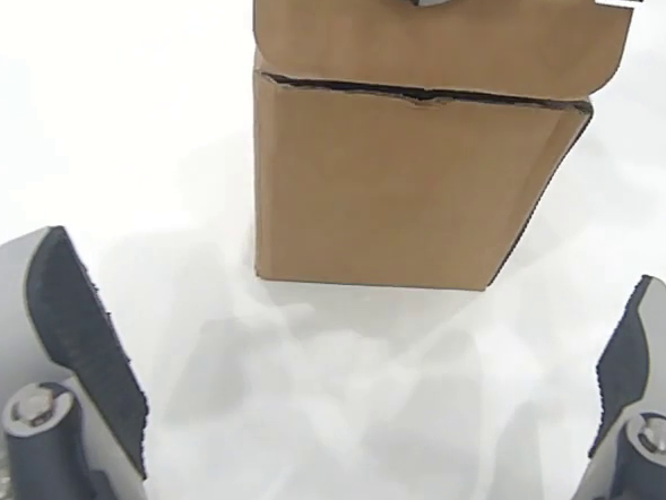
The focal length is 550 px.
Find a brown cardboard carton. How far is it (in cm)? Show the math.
Location: (412, 136)
Opposite edges: (254, 94), (591, 112)
Size in pixels = √((591 - 254)² + (112 - 94)²) = 337 px
Physical size ≈ 8.3 cm
Depth = focal length × physical size / size in pixels = 550 × 8.3 / 337 = 13.5 cm
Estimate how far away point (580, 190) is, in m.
0.23
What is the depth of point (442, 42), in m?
0.12
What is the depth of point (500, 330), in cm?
18.4
